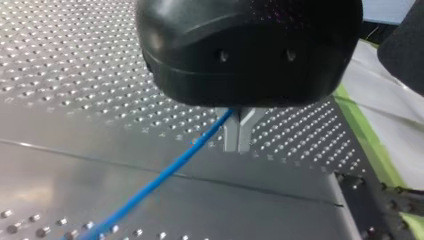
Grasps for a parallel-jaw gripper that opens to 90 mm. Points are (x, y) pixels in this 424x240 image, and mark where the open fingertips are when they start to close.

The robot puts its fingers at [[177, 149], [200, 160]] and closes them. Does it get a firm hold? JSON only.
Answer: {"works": true}

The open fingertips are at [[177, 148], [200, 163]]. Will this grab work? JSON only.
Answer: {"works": true}

